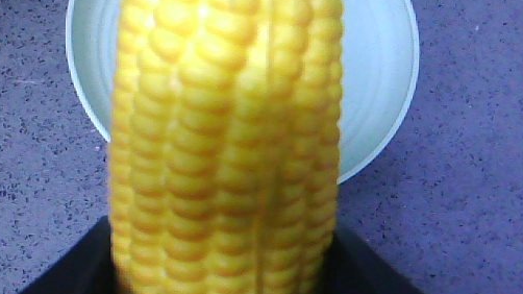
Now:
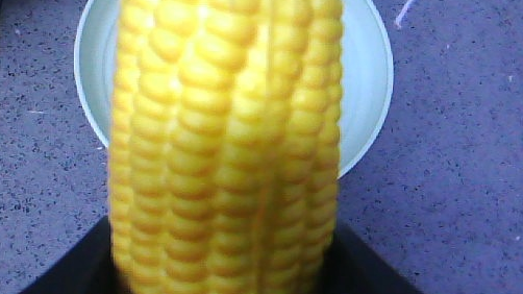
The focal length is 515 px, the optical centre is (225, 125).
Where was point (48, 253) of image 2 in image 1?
[36, 245]
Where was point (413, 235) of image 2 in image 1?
[430, 234]
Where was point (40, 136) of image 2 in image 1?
[27, 115]
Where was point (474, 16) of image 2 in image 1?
out of view
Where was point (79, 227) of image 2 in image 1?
[70, 217]
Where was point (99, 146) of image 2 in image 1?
[92, 128]
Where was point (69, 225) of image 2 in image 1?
[58, 215]
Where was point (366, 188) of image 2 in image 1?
[382, 182]
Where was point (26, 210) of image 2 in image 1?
[12, 196]
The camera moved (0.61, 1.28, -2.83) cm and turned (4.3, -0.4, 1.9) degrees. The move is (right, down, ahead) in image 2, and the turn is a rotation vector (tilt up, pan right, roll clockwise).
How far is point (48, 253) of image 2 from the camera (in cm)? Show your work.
In image 1: (36, 245)
Lens distortion: small
Corrected for the turn = (36, 245) rotated by (-4.3, 0.4, -1.9) degrees = (41, 293)
Parallax in y = 293 - 253 = 40 px
Pixels from centre = 293 - 125 = 168 px
Depth = (focal length × move down - pixels from centre × move ahead) / parallax = (515 × 1.28 - 168 × (-2.83)) / 40 = (659.2 - (-475.44)) / 40 = 1134.64 / 40 = 28.4 cm
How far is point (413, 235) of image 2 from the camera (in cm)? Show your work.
In image 1: (430, 234)
Lens distortion: small
Corrected for the turn = (430, 234) rotated by (-4.3, 0.4, -1.9) degrees = (442, 268)
Parallax in y = 268 - 235 = 33 px
Pixels from centre = 268 - 125 = 143 px
Depth = (focal length × move down - pixels from centre × move ahead) / parallax = (515 × 1.28 - 143 × (-2.83)) / 33 = (659.2 - (-404.69)) / 33 = 1063.89 / 33 = 32.2 cm
